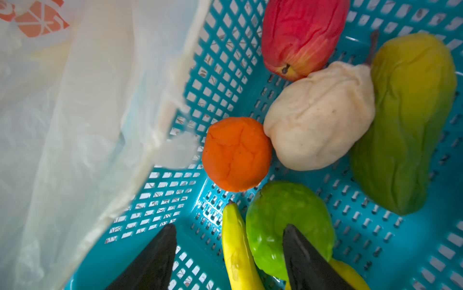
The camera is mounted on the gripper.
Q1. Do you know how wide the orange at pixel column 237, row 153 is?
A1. 0.063m

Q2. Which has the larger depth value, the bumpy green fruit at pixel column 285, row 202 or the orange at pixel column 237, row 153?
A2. That's the orange.

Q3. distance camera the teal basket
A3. I'd say 0.139m.

